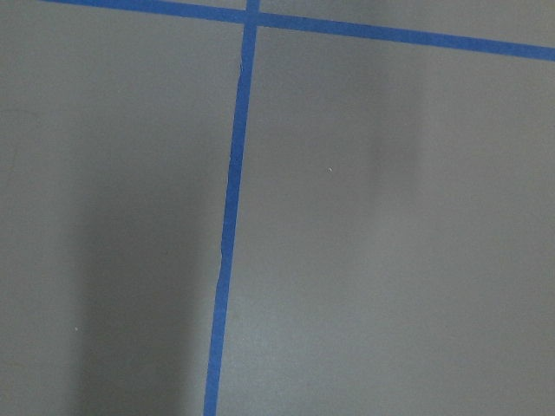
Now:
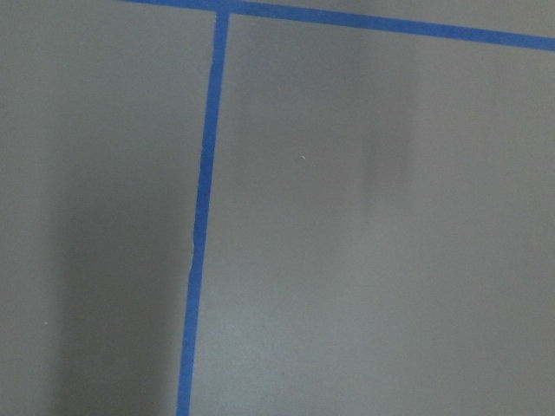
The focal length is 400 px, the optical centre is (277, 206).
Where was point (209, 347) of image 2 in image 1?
[235, 356]
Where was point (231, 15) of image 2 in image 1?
[258, 27]
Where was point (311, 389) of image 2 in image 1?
[337, 399]
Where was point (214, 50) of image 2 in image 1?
[242, 62]
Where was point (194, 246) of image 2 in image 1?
[221, 256]
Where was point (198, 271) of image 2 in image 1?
[225, 281]
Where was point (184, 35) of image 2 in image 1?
[212, 47]
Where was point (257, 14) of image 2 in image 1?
[284, 26]
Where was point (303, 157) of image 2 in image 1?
[330, 168]
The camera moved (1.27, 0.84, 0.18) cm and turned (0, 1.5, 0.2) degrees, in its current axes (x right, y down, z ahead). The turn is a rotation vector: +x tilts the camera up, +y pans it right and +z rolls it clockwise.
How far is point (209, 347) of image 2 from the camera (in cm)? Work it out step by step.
Match in image 1: (235, 356)
Lens distortion: small
With the camera's turn undone = (235, 356) rotated by (0, -1.5, -0.2) degrees = (225, 357)
Parallax in x = 225 - 209 = 16 px
Pixels from centre = 225 - 277 = -52 px
Depth = (focal length * move right - pixels from centre * move ahead) / parallax = (400 * 1.27 - (-52) * 0.18) / 16 = (508 - (-9.36)) / 16 = 517.36 / 16 = 32.3 cm
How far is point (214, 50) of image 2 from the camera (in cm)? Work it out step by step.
Match in image 1: (242, 62)
Lens distortion: small
With the camera's turn undone = (242, 62) rotated by (0, -1.5, -0.2) degrees = (231, 62)
Parallax in x = 231 - 214 = 17 px
Pixels from centre = 231 - 277 = -46 px
Depth = (focal length * move right - pixels from centre * move ahead) / parallax = (400 * 1.27 - (-46) * 0.18) / 17 = (508 - (-8.28)) / 17 = 516.28 / 17 = 30.4 cm
